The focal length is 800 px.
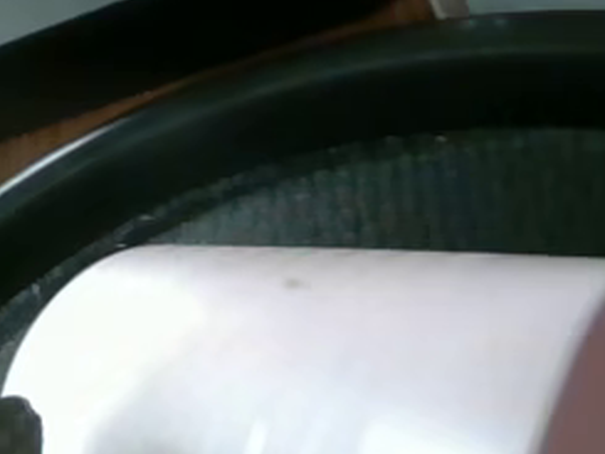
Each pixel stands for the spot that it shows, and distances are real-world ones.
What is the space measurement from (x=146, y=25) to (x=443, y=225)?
78 millimetres

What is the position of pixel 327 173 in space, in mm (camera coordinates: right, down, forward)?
(5, -12, 182)

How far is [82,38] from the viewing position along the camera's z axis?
17.5cm

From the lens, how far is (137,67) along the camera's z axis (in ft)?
0.626

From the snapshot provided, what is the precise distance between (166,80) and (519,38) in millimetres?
87

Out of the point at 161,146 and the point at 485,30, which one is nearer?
the point at 485,30

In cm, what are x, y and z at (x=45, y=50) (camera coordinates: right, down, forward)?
(-5.9, -4.0, 17.6)

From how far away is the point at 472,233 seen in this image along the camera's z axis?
0.169m

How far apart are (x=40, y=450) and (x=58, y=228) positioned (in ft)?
0.322

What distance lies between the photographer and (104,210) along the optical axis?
188 millimetres

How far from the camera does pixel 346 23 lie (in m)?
0.192

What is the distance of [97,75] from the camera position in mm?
191

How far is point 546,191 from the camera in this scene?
6.58 inches

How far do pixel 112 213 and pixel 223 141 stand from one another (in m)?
0.032

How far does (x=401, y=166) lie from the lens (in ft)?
0.583

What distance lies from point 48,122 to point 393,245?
9.9cm

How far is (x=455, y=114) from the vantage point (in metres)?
0.173

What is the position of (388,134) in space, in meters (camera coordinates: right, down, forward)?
(0.019, -0.021, 0.180)
